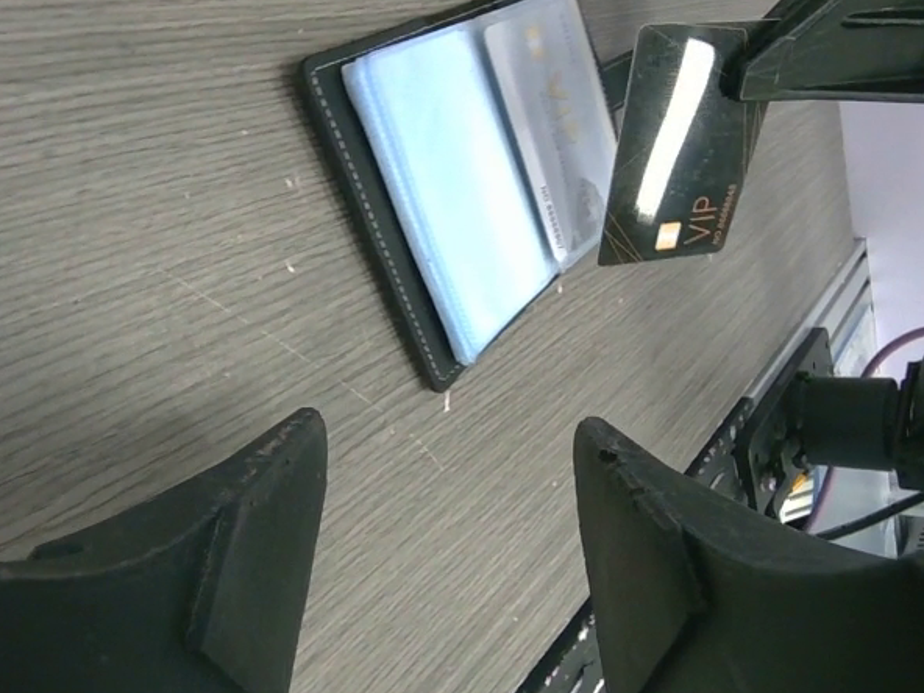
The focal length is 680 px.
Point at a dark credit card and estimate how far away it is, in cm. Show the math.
Location: (685, 127)
Edges: (668, 259), (709, 25)
Apparent size = √((709 - 668)² + (259 - 25)²) = 238 px
Physical size ≈ 8.1 cm
Depth = focal length · physical size / apparent size = 680 · 8.1 / 238 = 23.1 cm
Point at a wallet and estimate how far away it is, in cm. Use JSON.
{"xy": [415, 286], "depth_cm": 20.3}
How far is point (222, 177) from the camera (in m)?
0.164
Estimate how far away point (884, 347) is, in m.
0.717
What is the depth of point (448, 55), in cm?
21.0
